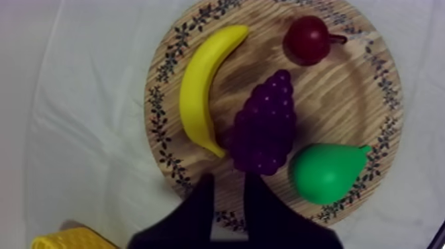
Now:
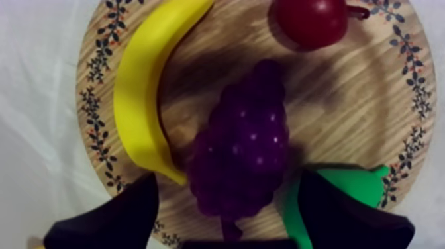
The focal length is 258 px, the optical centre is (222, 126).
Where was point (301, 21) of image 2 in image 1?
[302, 44]
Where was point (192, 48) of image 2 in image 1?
[233, 62]
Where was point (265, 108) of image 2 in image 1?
[280, 97]
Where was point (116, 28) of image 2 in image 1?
[181, 46]
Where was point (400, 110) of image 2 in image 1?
[375, 105]
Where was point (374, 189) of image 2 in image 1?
[359, 159]
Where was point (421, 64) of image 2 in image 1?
[387, 71]
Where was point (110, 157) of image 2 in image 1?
[166, 138]
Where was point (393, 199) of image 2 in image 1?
[378, 174]
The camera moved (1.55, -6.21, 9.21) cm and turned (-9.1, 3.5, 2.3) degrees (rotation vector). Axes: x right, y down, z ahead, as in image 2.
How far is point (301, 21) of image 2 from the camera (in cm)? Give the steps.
Same point in image 1: (302, 44)
Lens distortion: too large to triangulate
Depth: about 13.7 cm
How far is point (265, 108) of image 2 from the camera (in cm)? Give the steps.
Same point in image 1: (280, 97)
Lens distortion: small
Without the rotation = (280, 97) rotated by (9.1, -3.5, -2.3) degrees = (263, 53)
Shift in y = 53 - 108 = -55 px
Pixels from centre = 53 - 126 = -73 px
Depth = (focal length * move down - pixels from centre * move ahead) / shift = (258 * (-6.21) - (-73) * 9.21) / (-55) = (-1602.18 - (-672.33)) / (-55) = -929.85 / (-55) = 16.9 cm
